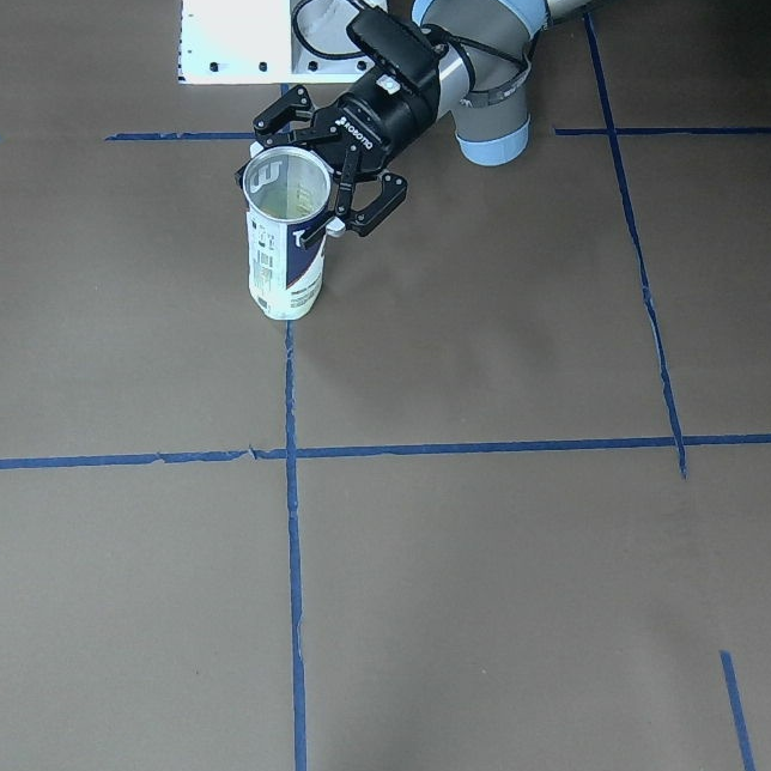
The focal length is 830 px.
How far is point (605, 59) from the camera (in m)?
1.062
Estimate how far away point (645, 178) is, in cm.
99.5
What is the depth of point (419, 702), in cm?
74.4
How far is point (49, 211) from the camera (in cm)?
93.3
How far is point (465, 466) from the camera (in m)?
0.836
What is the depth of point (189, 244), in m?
0.924
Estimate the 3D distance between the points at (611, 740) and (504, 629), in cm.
12.9
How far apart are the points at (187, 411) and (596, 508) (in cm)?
42.3
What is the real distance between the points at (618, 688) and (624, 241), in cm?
48.8
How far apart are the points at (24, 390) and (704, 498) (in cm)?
70.0
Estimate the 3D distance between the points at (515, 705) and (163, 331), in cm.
50.6
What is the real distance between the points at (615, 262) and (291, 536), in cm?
47.8
